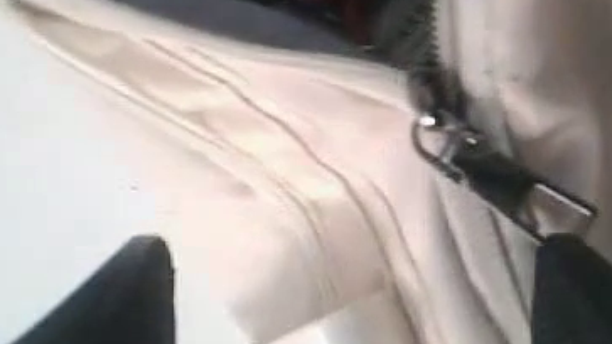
Gripper needs to go left or right to reach the grey zipper slider?
A: right B: left
Answer: A
How far back from the lens is the grey zipper slider?
A: 76.6 cm B: 44.3 cm C: 14.8 cm D: 25.6 cm
Answer: C
vertical distance from gripper axis to the grey zipper slider (tool frame)? (Unit: centimetres)
Answer: 0.6 cm up
